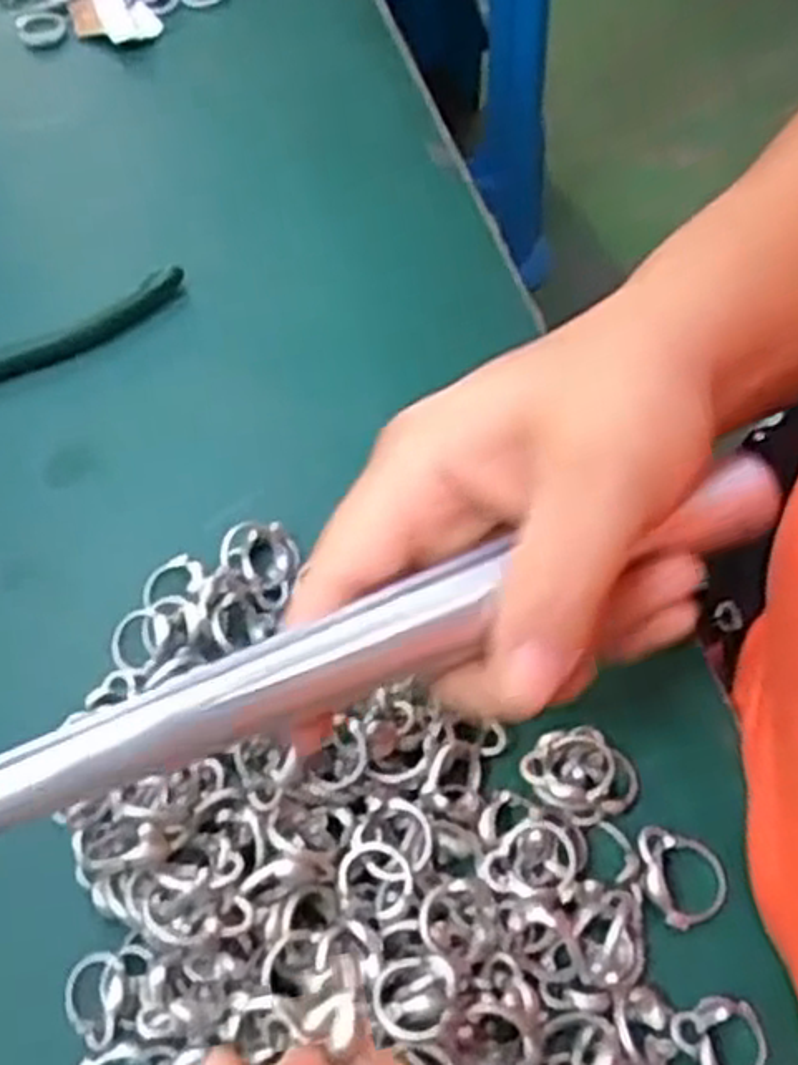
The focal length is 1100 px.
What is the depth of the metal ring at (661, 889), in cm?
30.0
